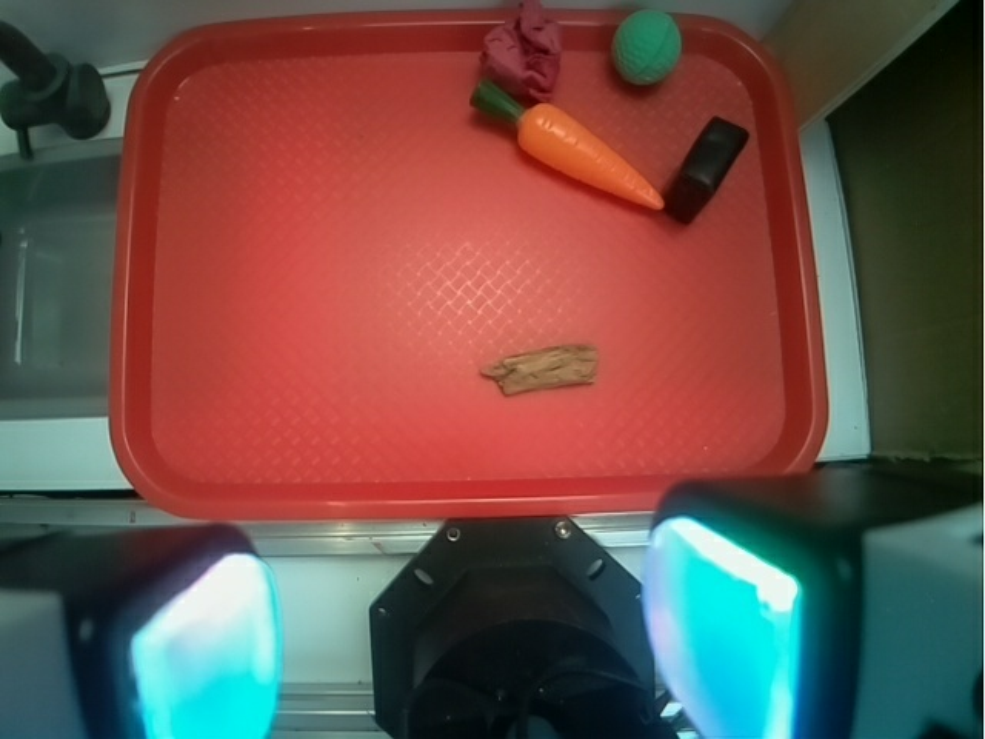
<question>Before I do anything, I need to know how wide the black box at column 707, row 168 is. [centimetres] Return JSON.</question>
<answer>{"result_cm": 2.2}</answer>
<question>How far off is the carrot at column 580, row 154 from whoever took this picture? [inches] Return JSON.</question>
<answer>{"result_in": 11.2}</answer>
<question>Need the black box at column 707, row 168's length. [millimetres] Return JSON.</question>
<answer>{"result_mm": 56}</answer>
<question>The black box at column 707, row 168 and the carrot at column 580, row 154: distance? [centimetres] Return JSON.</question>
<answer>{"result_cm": 6.8}</answer>
